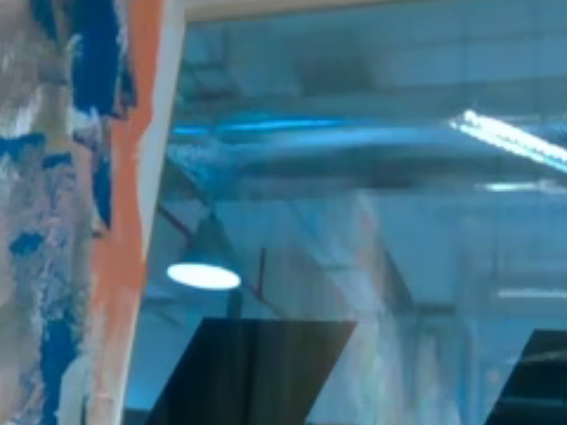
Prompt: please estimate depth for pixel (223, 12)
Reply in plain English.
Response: From the lens, pixel (223, 12) is about 46.4 inches away.

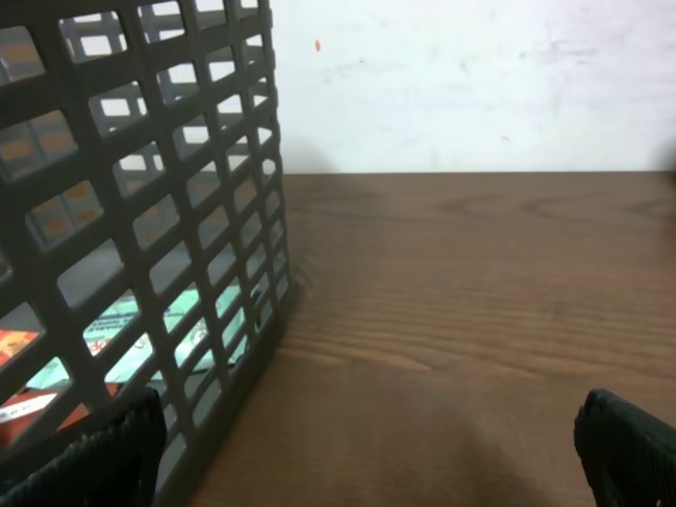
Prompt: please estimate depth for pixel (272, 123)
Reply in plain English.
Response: From the lens, pixel (272, 123) is about 11.1 inches away.

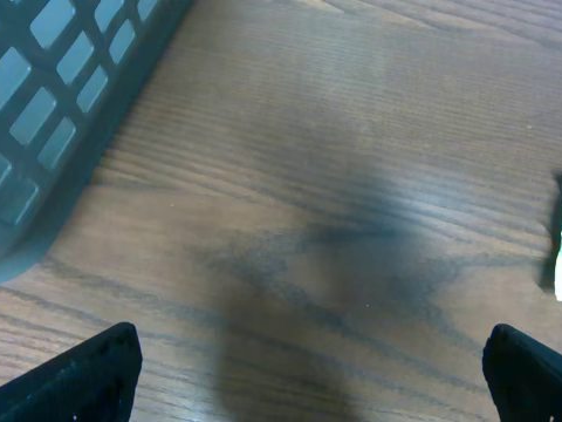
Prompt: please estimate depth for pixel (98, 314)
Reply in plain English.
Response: From the lens, pixel (98, 314) is about 8.6 inches away.

